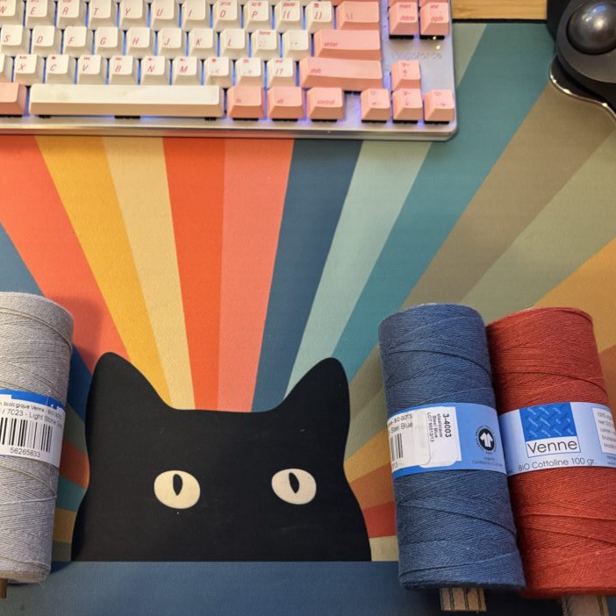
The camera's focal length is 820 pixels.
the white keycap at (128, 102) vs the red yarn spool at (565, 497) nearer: The red yarn spool.
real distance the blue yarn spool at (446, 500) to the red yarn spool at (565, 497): 2.4 inches.
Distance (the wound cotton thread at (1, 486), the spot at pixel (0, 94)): 9.8 inches.
